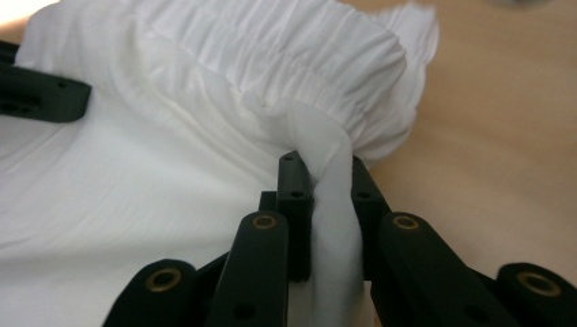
Could you estimate how far the cloth at 170,157 is from the camera (cm)? Return JSON.
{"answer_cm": 12.3}
Between point 101,119 and point 398,116, what's closest to the camera? Return JSON.
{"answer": "point 398,116"}
Measure how far the cloth at 170,157 and point 392,273 are from each other. I need it in cm. Return JSON.
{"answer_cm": 9.7}
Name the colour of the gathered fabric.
White.
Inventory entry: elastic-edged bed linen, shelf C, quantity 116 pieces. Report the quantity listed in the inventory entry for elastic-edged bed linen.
The listed quantity is 116 pieces.
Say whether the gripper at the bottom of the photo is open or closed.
The gripper is closed, pinching the fabric between its fingers.
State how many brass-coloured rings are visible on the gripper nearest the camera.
There are four brass-coloured rings visible.
Measure how far point 381,127 and point 101,119 are from each other. I need it in cm. Return JSON.
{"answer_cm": 12.5}
